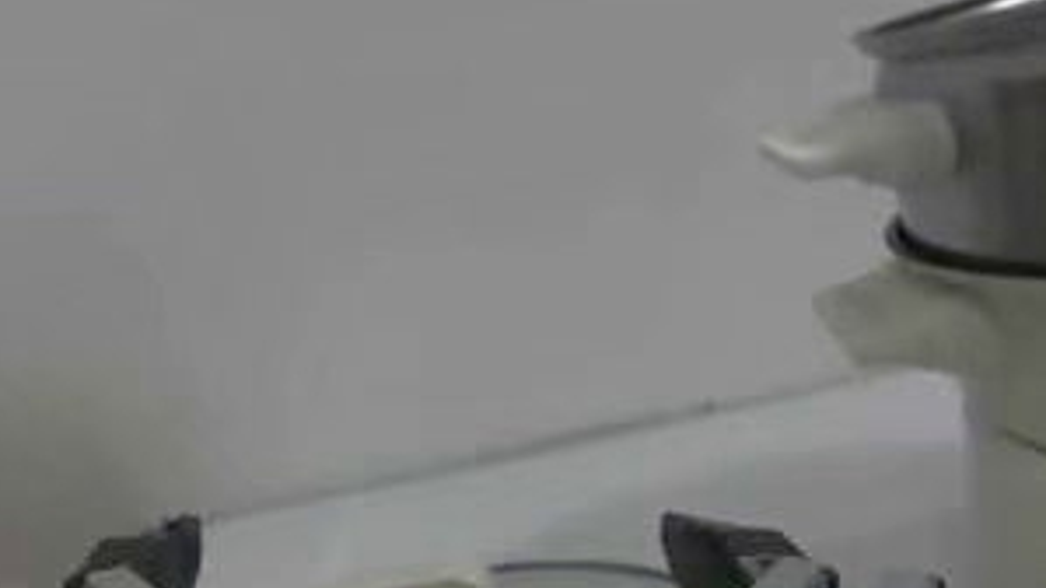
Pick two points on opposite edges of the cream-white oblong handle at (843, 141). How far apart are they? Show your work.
Real size ≈ 5.9 cm
Edge pixels: (760, 141), (956, 141)
Size in pixels = 956 - 760 = 196 px
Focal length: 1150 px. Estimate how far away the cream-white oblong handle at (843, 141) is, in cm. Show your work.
Depth = focal length · real size / size in pixels = 1150 · 5.9 / 196 = 34.6 cm
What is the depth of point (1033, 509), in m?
0.350
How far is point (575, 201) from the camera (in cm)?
73.5
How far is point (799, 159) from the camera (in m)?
0.352
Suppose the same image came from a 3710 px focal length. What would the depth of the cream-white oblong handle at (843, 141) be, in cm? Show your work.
Depth = focal length · real size / size in pixels = 3710 · 5.9 / 196 = 111.7 cm
